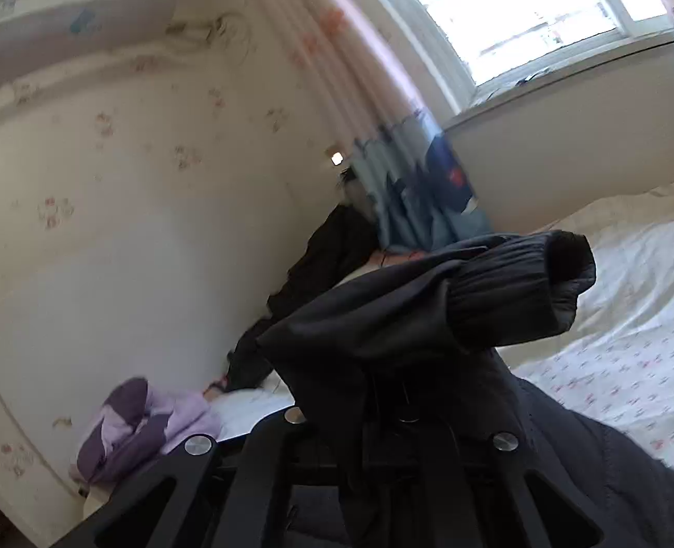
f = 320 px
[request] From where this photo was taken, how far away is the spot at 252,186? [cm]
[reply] 117.9cm
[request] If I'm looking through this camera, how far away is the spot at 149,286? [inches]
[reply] 34.5in
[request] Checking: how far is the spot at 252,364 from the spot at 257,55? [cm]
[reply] 116.4cm
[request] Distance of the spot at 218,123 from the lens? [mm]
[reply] 1105mm
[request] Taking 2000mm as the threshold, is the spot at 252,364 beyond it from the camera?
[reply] No
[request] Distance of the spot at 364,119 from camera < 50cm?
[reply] No
